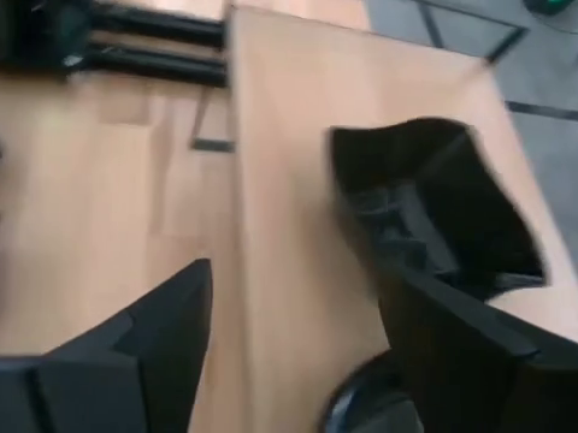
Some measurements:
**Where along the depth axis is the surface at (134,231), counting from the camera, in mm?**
306 mm.

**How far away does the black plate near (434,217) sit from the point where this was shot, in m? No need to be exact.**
0.21 m.

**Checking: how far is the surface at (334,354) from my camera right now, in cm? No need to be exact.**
17 cm.

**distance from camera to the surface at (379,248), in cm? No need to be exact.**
18 cm.

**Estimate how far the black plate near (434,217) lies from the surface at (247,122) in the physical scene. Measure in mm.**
110 mm.

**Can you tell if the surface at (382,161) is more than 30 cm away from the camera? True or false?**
False.

